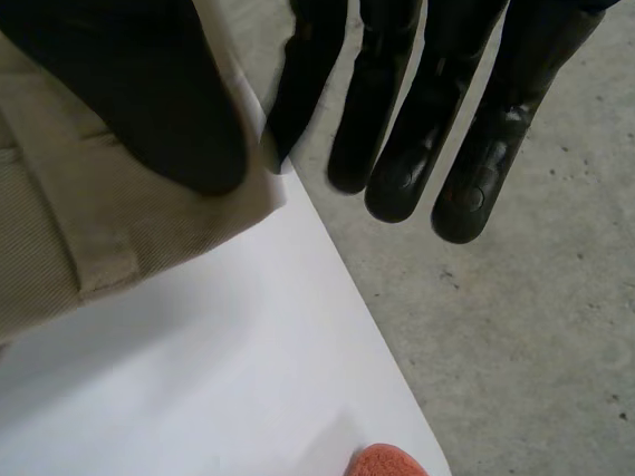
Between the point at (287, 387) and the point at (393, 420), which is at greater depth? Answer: It would be the point at (393, 420).
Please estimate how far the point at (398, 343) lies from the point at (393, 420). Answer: Roughly 12.8 centimetres in a straight line.
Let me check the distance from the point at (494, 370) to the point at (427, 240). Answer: Looks like 17.6 centimetres.
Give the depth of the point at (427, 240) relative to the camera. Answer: About 52.6 centimetres from the camera.
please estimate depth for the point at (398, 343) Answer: That's 55.2 centimetres.
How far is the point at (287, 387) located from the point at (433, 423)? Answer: Looks like 34.6 centimetres.
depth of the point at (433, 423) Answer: The point at (433, 423) sits about 55.3 centimetres away.
